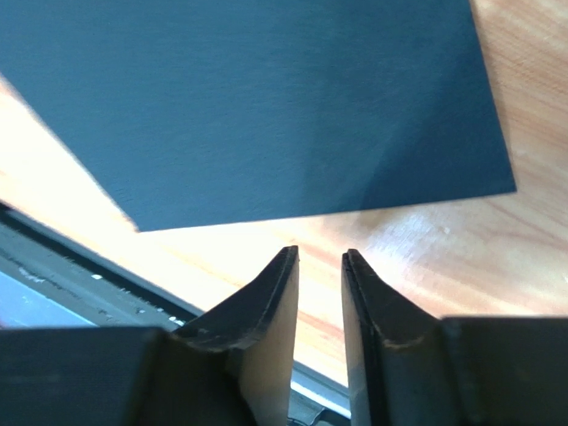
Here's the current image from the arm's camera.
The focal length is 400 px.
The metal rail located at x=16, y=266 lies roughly 0.371 metres from the fingertips.
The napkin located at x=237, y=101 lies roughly 0.062 metres from the fingertips.
